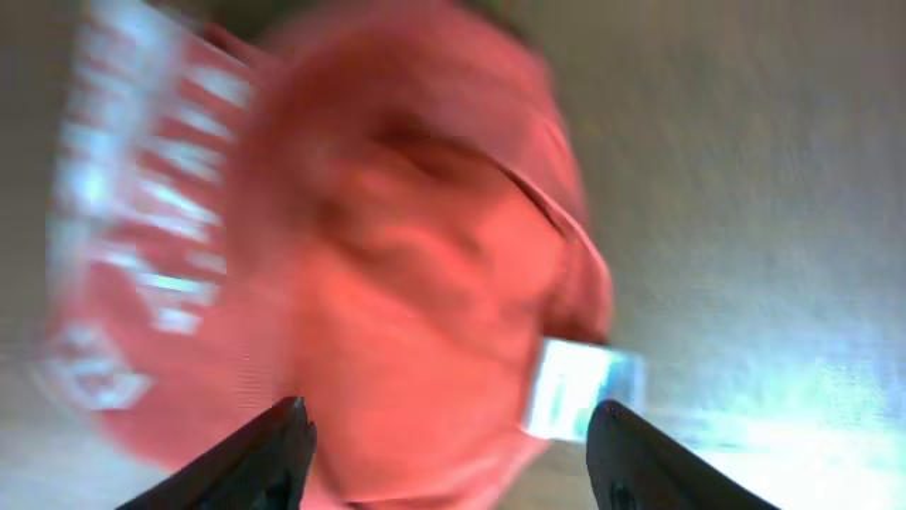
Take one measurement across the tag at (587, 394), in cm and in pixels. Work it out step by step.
True size ≈ 5.0 cm
Opposite edges: (532, 385), (644, 404)
Size in the image = sqrt((644 - 532)^2 + (404 - 385)^2) = 114 px
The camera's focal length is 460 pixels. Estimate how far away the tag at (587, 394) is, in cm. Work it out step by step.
Distance = focal length * true size / size in the image = 460 * 5.0 / 114 = 20.2 cm
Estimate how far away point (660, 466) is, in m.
0.066
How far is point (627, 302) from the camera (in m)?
0.190
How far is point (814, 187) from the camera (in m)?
0.161
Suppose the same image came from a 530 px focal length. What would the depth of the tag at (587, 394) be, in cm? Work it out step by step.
Distance = focal length * true size / size in the image = 530 * 5.0 / 114 = 23.2 cm
